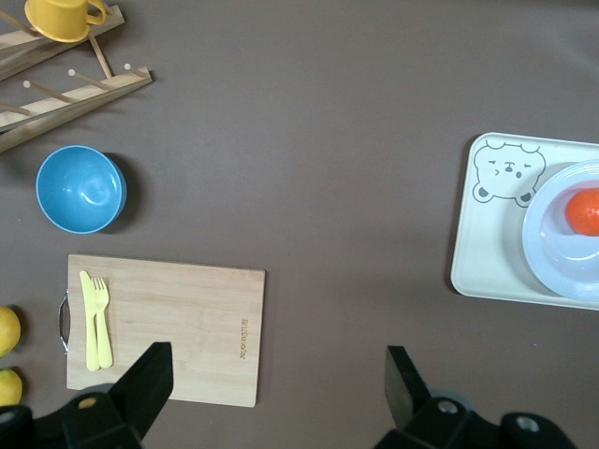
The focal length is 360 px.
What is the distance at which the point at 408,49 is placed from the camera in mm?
565

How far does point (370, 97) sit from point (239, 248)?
0.322 metres

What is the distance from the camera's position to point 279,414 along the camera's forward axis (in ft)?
2.061

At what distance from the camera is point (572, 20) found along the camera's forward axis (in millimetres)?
555

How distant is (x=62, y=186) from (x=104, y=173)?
0.220 feet

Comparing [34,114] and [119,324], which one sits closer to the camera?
[34,114]

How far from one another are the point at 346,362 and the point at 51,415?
55.8 centimetres

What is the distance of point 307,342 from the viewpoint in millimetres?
615

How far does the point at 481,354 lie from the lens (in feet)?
1.997

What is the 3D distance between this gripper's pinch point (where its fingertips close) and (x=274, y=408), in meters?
0.528

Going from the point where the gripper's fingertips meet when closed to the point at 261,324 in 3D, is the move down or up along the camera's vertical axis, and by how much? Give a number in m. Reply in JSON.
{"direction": "down", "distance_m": 0.098}

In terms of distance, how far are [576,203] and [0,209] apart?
0.929 metres

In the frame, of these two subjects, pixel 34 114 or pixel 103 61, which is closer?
pixel 34 114

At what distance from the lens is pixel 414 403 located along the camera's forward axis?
0.375 feet

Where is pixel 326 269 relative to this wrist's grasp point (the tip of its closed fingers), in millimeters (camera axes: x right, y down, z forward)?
(50, 6, 438)

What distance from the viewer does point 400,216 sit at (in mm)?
591

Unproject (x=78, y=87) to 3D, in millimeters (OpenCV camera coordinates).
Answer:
(-365, -230, 586)

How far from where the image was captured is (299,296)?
0.607 m

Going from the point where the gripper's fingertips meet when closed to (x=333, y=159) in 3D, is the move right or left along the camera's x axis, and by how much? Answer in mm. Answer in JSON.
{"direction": "right", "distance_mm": 61}

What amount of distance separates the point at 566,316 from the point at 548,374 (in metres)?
0.104

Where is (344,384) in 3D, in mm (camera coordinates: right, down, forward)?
(73, 269, 620)

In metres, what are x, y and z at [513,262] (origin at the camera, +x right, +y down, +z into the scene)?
(0.345, 0.055, 0.590)

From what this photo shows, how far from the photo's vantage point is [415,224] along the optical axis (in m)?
0.592

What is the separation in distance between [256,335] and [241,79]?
1.371 ft

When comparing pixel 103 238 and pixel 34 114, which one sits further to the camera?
pixel 103 238
